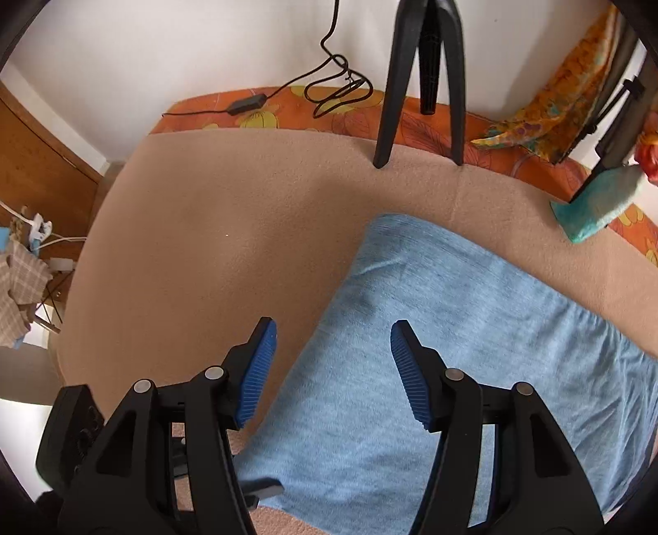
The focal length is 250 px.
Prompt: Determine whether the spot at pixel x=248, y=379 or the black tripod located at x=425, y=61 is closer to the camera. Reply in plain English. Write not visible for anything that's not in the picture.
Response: The spot at pixel x=248, y=379, by the look of it.

